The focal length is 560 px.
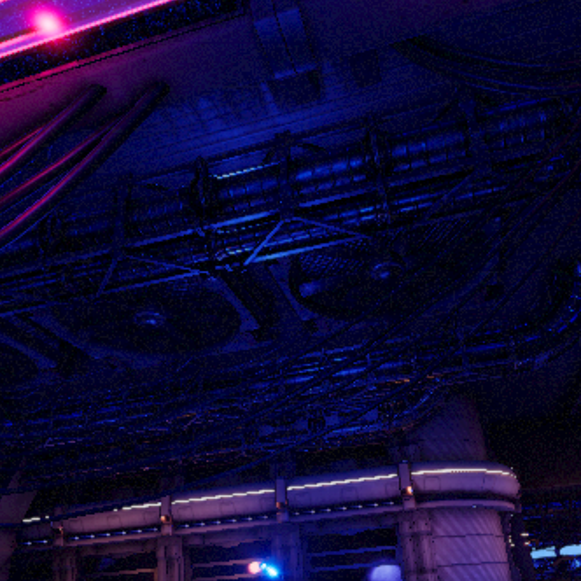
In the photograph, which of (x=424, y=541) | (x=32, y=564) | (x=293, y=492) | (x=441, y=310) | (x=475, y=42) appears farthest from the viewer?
(x=32, y=564)

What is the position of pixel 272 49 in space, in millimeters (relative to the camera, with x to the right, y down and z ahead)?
(-116, -1658, 4198)

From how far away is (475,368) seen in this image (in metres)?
14.4

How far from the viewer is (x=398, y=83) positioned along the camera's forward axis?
9922mm

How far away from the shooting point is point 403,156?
25.1ft

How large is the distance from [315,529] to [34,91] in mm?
19893

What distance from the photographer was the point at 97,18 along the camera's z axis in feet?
14.0

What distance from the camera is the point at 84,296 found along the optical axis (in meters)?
9.20

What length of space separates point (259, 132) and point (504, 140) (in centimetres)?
479

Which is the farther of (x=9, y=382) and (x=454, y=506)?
(x=454, y=506)

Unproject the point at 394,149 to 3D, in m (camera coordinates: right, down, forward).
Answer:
(1.41, -1.81, 7.68)

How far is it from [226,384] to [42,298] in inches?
327

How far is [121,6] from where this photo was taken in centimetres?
423

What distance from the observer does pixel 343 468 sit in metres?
21.6

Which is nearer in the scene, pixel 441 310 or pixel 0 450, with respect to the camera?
pixel 441 310

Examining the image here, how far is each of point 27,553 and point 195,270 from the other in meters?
22.3

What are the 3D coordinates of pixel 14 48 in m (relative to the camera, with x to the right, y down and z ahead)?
(-2.01, -1.73, 4.44)

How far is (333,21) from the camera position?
13.3ft

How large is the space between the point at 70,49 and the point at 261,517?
65.4ft

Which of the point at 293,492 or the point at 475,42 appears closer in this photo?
the point at 475,42

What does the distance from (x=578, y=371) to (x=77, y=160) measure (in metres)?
22.6

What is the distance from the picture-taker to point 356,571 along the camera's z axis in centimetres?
1992

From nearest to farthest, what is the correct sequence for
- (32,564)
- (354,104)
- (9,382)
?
(354,104), (9,382), (32,564)
